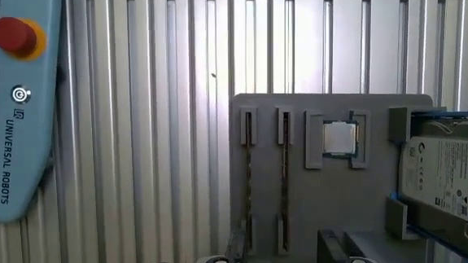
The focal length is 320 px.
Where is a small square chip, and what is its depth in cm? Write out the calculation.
Location: (340, 138)
Edges: (338, 156), (340, 121)
Apparent size = √((340 − 338)² + (156 − 121)²) = 35 px
Physical size ≈ 3.5 cm
Distance from the camera = focal length × physical size ÷ apparent size = 320 × 3.5 ÷ 35 = 32.0 cm
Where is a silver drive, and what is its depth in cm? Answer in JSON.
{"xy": [458, 184], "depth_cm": 24.1}
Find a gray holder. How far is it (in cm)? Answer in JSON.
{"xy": [340, 212], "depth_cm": 33.6}
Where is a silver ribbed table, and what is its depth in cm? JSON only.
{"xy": [146, 156], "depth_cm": 33.1}
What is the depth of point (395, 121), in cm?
31.4
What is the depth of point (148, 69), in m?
0.324
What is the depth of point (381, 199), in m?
0.336
